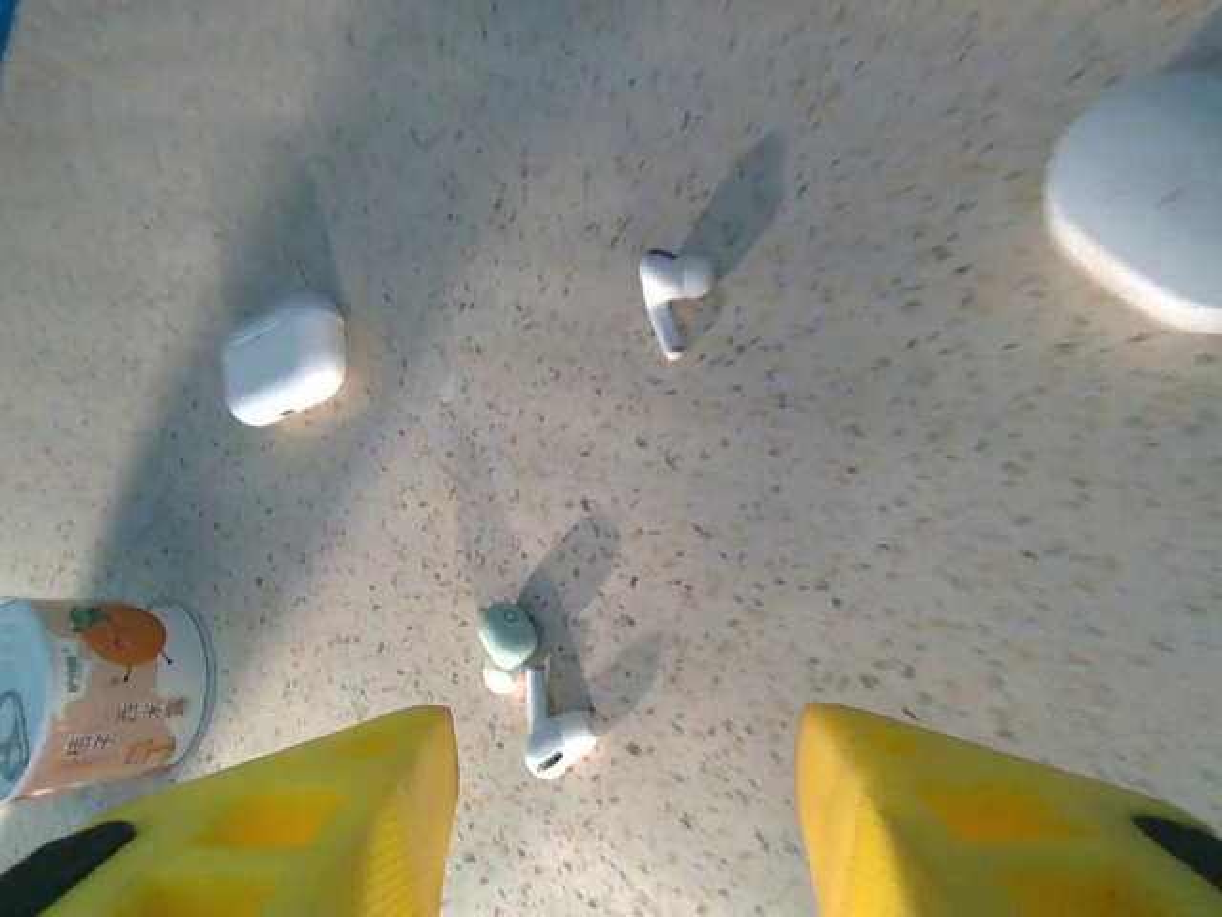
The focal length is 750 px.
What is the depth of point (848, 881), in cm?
7.4
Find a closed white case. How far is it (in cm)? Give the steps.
Pixel: (283, 356)
Edges: (262, 316), (307, 407)
Size in pixels = √((307 − 262)² + (407 − 316)²) = 102 px
Physical size ≈ 4.1 cm
Distance from the camera = focal length × physical size ÷ size in pixels = 750 × 4.1 ÷ 102 = 30.1 cm
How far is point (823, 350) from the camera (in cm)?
20.8
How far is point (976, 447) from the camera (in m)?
0.186
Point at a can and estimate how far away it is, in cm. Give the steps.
Pixel: (96, 690)
Edges: (106, 602), (106, 782)
Size in pixels = 782 − 602 = 180 px
Physical size ≈ 6.8 cm
Distance from the camera = focal length × physical size ÷ size in pixels = 750 × 6.8 ÷ 180 = 28.3 cm
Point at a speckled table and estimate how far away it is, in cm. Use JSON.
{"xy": [917, 497], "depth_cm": 19.1}
